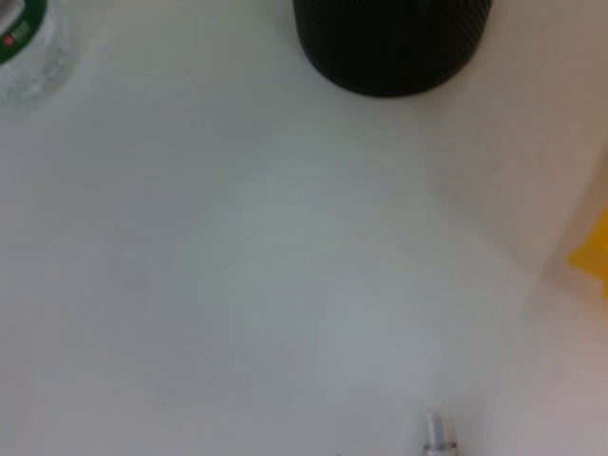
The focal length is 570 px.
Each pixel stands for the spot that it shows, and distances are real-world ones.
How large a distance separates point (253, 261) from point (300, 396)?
0.175 ft

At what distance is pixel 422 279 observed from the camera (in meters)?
0.215

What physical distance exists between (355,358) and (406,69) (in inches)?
4.39

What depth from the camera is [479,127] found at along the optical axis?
0.232 m

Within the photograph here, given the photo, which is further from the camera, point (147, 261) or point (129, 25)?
point (129, 25)

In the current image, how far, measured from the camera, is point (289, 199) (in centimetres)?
22.9

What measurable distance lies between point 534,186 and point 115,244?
0.165 metres

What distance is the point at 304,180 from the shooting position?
0.758ft

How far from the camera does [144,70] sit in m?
0.252

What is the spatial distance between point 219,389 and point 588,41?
20.3 centimetres

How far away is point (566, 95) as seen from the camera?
233 mm

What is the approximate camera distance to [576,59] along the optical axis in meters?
0.238

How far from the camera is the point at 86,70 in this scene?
0.255 metres

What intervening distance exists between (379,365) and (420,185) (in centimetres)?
7.1

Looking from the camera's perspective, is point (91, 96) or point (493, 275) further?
point (91, 96)

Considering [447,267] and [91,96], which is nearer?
[447,267]

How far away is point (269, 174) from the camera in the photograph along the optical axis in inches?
9.18

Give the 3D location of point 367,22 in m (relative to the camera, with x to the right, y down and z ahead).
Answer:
(0.020, -0.072, 0.202)

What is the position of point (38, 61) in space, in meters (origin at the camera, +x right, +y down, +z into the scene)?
(-0.111, -0.069, 0.238)

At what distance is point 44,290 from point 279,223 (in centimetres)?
9.5

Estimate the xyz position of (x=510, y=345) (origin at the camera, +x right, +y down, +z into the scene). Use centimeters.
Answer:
(7.1, 4.1, 20.6)
